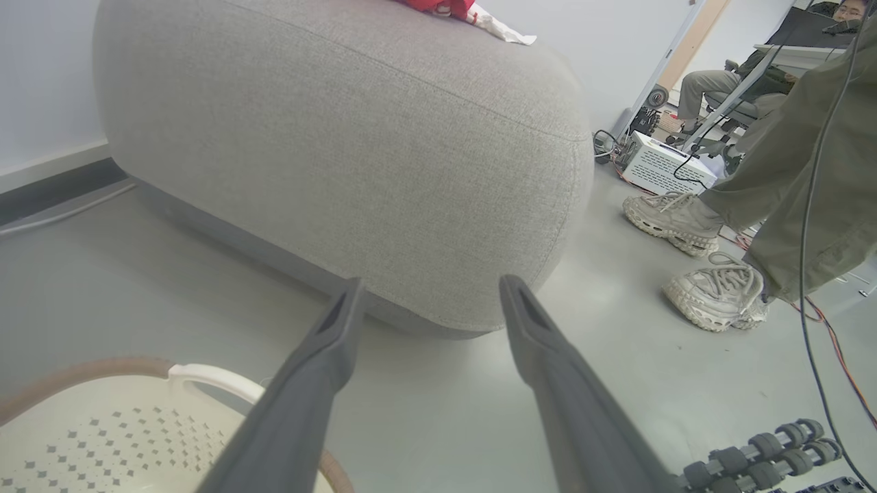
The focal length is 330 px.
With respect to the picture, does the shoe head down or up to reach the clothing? Up
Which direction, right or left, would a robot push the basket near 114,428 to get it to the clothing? Right
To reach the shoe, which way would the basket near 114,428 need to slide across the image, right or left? Right
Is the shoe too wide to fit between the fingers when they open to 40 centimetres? No
